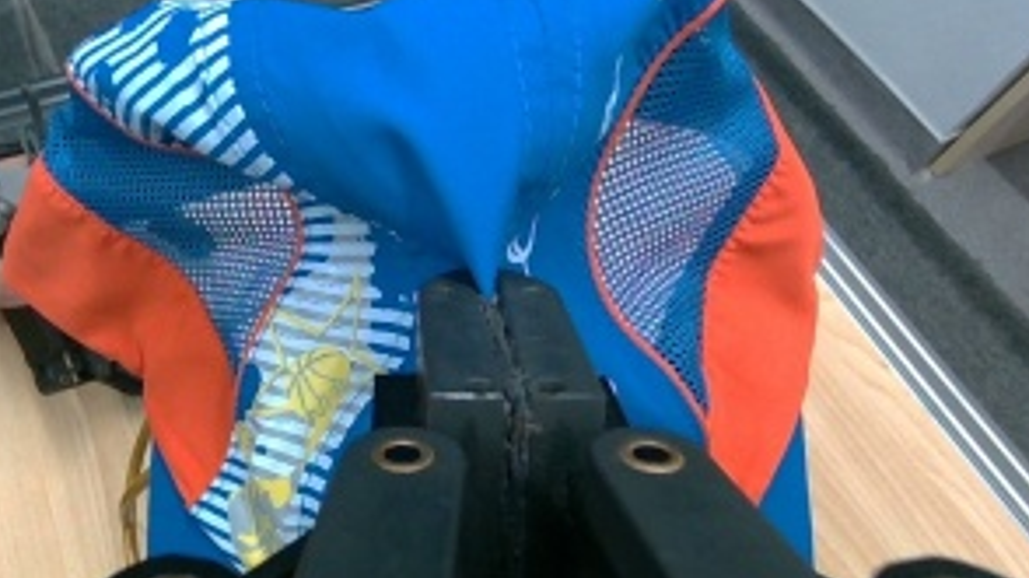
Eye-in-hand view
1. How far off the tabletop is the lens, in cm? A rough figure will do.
43
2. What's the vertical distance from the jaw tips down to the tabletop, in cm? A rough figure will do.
33
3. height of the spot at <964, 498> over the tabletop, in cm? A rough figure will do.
0
